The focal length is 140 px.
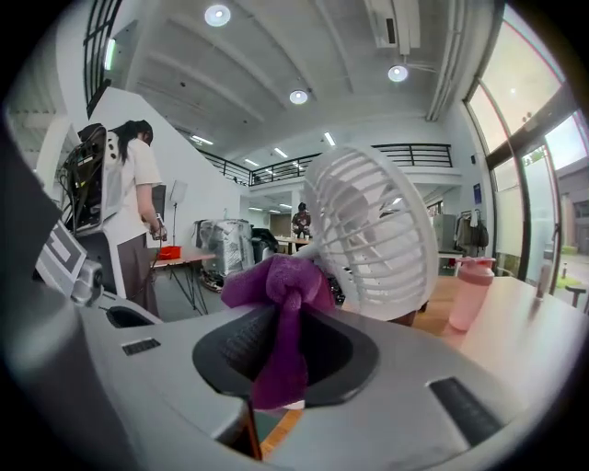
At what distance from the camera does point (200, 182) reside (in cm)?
264.4

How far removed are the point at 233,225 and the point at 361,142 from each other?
4.588 metres

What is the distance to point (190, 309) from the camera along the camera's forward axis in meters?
1.257

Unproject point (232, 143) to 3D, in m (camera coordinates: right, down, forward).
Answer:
(-2.924, -4.553, 6.011)

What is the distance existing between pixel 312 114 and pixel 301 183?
288.3cm

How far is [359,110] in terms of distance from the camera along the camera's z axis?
3522 millimetres

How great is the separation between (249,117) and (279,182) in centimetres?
326.2

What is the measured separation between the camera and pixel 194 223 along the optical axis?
97.23 inches

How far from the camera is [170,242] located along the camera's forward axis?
211.8 cm

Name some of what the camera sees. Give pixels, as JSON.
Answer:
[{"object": "bunched cloth", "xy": [290, 333]}]

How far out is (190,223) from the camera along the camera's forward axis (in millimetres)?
2472

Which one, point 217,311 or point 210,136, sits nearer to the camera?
point 217,311

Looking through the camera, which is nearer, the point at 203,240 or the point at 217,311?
the point at 217,311

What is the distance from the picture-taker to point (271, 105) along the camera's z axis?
13.726 feet

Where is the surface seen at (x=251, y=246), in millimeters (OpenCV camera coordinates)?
(-648, 221, 2280)

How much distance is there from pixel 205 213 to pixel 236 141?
17.088 ft

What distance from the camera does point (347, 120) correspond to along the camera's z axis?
3977 mm

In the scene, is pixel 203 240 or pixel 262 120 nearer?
pixel 203 240
